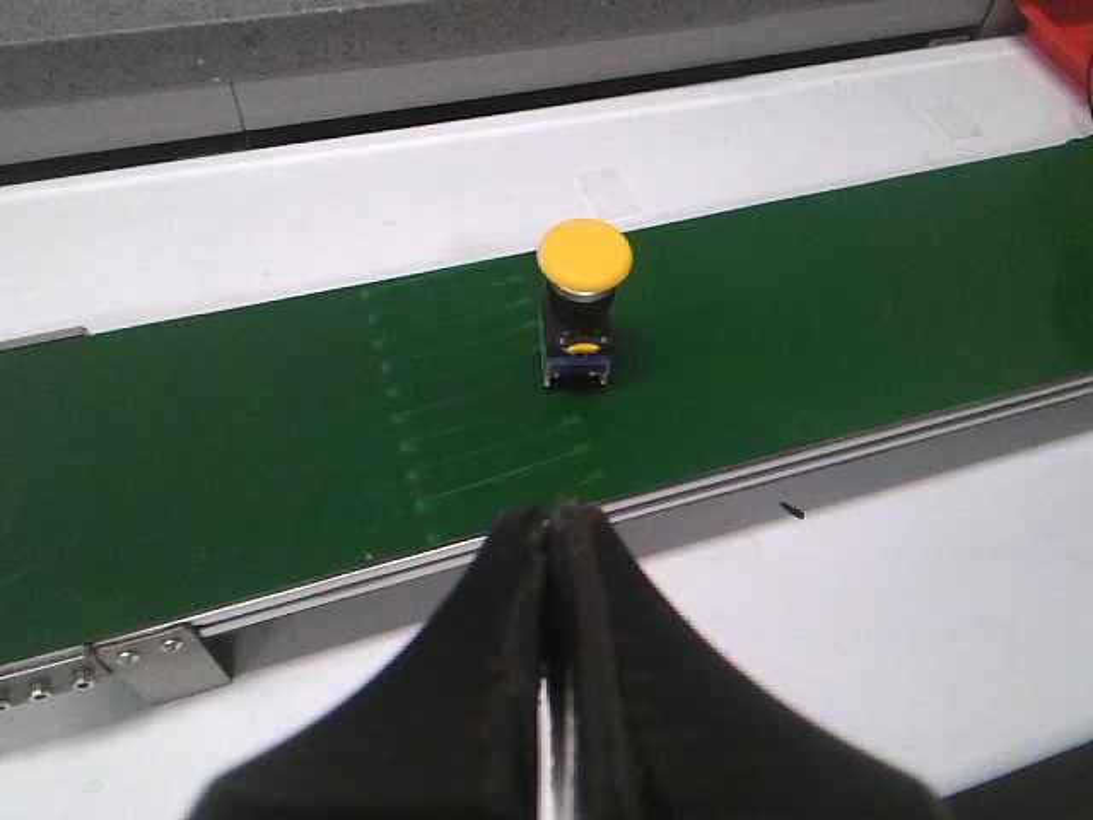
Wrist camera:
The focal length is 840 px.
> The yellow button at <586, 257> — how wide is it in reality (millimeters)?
37
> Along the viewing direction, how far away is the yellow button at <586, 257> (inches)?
12.8
